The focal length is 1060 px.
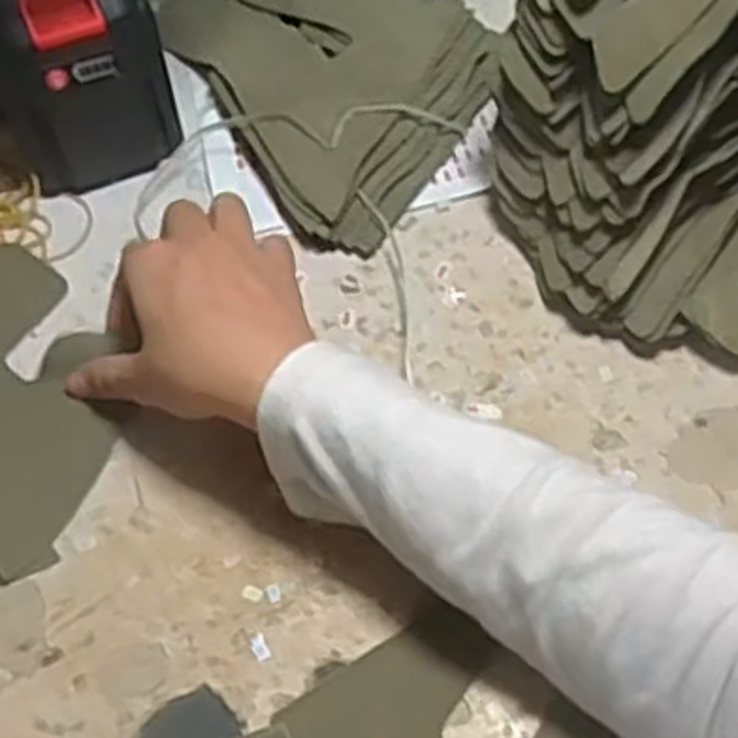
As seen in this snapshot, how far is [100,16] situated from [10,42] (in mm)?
38

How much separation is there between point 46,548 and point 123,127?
0.671ft

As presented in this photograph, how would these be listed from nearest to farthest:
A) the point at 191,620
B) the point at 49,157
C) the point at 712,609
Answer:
1. the point at 712,609
2. the point at 191,620
3. the point at 49,157

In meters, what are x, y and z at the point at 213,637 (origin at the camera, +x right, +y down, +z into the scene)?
(-0.058, 0.102, 0.403)

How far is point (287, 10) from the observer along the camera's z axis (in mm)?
582

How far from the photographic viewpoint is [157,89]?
51.4 cm

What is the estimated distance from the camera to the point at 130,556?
1.394 feet

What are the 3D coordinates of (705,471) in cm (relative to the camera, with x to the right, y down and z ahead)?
(13.9, 4.3, 42.5)

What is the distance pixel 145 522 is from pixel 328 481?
0.099m

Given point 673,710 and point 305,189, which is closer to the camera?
point 673,710

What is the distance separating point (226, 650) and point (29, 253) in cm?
22.0

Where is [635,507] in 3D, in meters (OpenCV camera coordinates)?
(0.090, 0.047, 0.347)

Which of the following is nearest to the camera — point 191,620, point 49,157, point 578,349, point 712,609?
point 712,609

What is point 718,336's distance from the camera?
442mm

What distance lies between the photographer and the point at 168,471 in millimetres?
446

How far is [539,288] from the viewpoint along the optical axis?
1.588ft

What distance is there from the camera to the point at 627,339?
45.9 cm

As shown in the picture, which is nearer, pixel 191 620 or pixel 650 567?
pixel 650 567

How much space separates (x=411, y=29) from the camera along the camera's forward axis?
1.800ft

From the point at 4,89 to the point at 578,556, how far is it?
0.323m

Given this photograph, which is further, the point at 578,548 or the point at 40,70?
the point at 40,70

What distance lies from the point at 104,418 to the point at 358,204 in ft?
0.496

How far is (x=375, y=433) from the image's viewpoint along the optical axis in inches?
14.17
